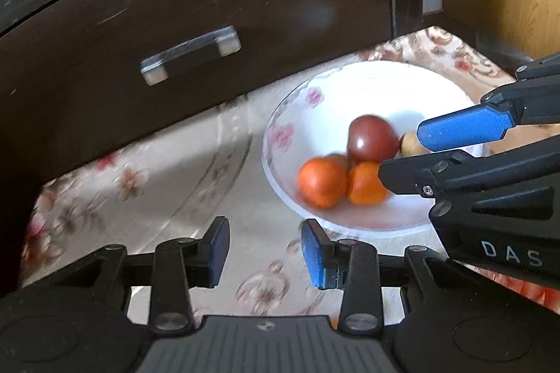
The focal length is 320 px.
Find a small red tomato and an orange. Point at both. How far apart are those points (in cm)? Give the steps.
Small red tomato: at (372, 139), depth: about 22.9 cm
Orange: at (365, 188), depth: about 21.6 cm
Gap across the image: about 3.6 cm
Depth gap = 22.9 - 21.6 = 1.3 cm
Straight-line distance = sqrt(gap across the image^2 + depth gap^2) = sqrt(3.6^2 + 1.3^2) = 3.8 cm
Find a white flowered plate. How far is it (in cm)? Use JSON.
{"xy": [309, 123], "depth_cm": 29.6}
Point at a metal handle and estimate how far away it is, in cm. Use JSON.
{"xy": [220, 43], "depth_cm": 28.0}
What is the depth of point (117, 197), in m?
0.301
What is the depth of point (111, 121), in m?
0.308
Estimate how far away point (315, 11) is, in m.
0.306
